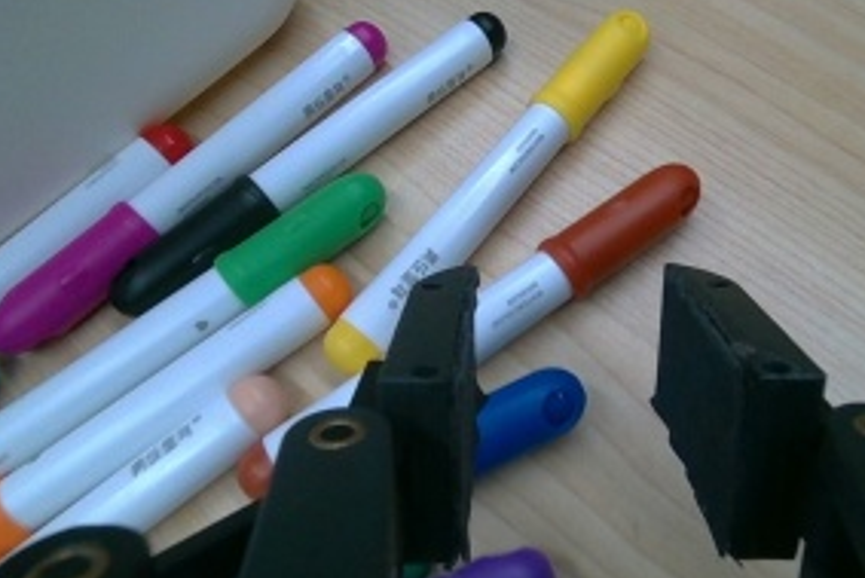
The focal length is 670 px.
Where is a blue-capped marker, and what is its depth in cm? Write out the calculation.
Position in the image: (530, 408)
Opposite edges: (508, 387), (538, 447)
Apparent size = √((538 − 508)² + (447 − 387)²) = 67 px
Actual size ≈ 1.5 cm
Distance from the camera = focal length × actual size / apparent size = 670 × 1.5 / 67 = 15.0 cm
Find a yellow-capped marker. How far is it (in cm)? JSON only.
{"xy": [594, 56], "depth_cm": 19.4}
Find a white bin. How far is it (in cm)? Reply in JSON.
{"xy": [50, 29], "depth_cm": 15.2}
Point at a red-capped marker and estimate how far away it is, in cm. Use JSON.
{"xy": [622, 227], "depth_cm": 17.1}
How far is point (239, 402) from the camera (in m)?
0.155
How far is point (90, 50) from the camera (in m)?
0.163
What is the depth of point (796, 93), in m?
0.203
